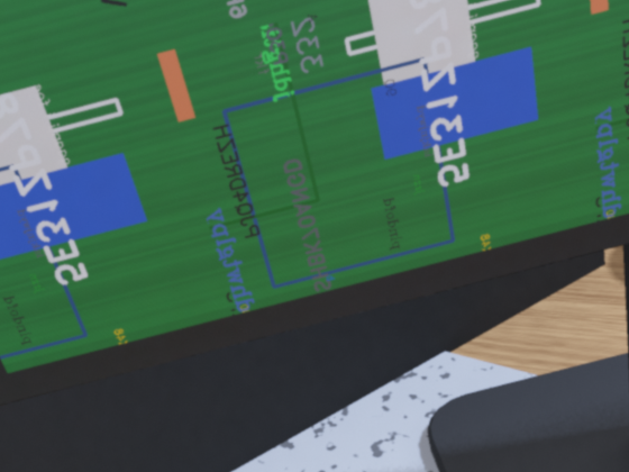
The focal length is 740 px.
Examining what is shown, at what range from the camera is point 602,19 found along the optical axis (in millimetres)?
211

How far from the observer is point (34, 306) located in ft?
0.74

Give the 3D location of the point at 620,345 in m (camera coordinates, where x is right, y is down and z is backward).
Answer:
(0.161, 0.058, -0.399)

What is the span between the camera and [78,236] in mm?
218

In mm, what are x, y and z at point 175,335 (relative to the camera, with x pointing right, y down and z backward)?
(-44, 32, -236)

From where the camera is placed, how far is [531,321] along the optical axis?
433 millimetres

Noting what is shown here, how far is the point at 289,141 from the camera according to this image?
0.21 m

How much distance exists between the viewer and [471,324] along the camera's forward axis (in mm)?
426

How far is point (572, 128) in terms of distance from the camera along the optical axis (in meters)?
0.22

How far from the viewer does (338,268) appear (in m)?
0.23

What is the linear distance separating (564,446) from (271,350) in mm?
139

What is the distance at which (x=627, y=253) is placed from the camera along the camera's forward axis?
11.12 inches

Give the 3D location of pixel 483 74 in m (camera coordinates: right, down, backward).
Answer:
(0.048, -0.046, -0.213)
